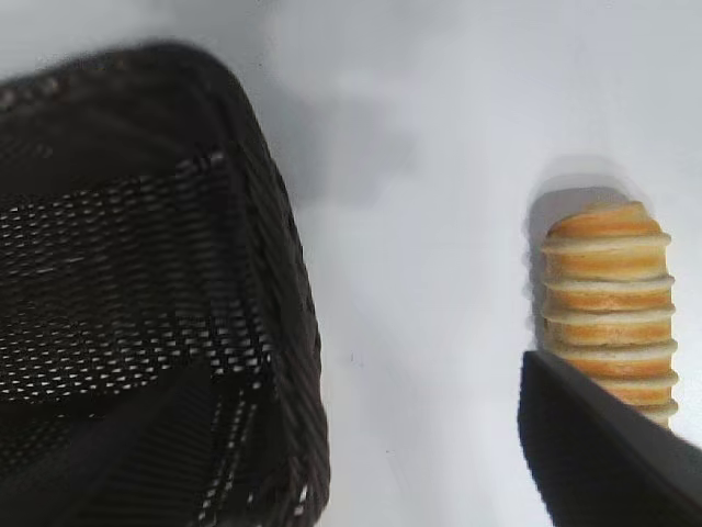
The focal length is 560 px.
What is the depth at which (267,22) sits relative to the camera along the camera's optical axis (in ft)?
1.157

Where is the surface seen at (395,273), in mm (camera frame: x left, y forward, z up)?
(-25, 339, -14)

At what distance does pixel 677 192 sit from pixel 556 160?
0.064 metres

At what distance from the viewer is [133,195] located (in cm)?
35.5

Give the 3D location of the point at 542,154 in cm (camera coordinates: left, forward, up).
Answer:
(-10.6, 32.0, 5.5)

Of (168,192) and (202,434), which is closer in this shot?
(202,434)

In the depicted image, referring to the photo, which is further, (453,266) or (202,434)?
(453,266)

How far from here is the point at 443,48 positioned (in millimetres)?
330

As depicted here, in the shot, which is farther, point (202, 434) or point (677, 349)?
point (677, 349)

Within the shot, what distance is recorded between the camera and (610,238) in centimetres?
27.9

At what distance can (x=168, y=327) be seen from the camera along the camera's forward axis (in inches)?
14.06

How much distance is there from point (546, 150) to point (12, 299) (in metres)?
0.351

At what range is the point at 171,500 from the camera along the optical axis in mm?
100

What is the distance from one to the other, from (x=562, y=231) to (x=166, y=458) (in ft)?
0.833

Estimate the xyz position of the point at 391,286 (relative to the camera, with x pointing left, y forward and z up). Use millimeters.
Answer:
(-22, 340, -21)

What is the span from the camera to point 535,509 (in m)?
0.329

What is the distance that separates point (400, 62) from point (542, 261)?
0.470ft

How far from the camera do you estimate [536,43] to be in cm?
31.9

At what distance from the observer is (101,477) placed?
0.075 metres

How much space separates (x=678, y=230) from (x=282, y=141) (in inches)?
9.13

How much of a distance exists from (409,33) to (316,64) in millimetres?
59
